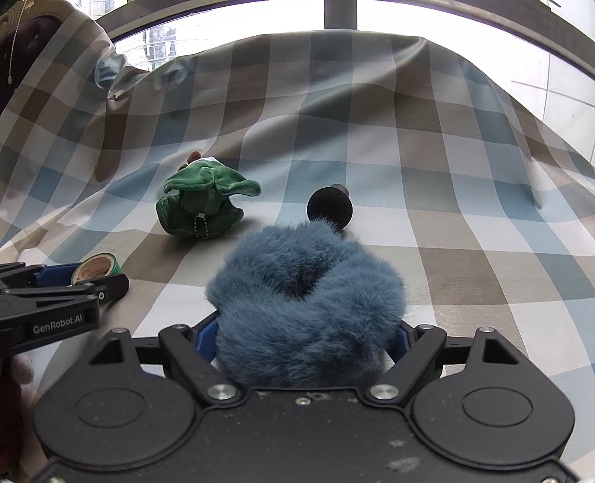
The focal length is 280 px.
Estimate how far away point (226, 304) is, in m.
0.116
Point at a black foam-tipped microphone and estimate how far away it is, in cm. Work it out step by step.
Position in the image: (331, 203)
Opposite edges: (310, 197), (352, 211)
Size in pixels = √((352 - 310)² + (211 - 197)²) = 44 px
Actual size ≈ 3.6 cm
Depth = focal length · actual size / size in pixels = 280 · 3.6 / 44 = 22.9 cm
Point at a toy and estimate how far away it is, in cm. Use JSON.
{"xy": [201, 210], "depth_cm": 22.3}
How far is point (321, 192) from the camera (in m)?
0.223
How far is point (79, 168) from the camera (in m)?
0.355
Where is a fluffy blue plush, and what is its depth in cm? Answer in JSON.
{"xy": [311, 309], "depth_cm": 10.6}
